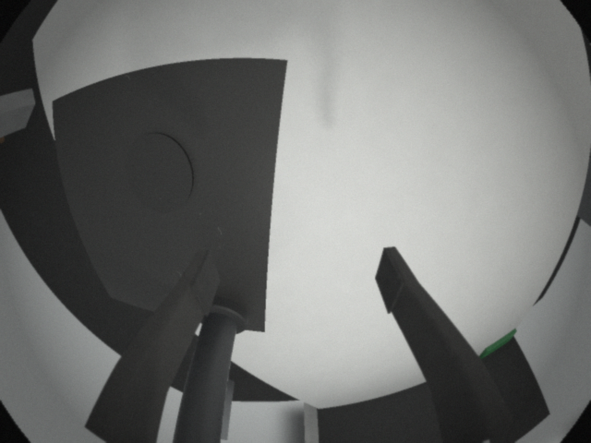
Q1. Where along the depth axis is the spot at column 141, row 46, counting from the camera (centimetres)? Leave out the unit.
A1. 13.0

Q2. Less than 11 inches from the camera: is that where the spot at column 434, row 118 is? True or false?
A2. true

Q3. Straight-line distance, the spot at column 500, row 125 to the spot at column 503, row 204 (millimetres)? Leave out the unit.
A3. 133

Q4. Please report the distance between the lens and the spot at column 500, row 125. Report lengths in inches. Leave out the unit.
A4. 6.7

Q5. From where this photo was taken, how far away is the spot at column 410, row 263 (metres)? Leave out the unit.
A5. 0.280

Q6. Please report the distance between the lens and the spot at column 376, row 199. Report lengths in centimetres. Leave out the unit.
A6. 22.8

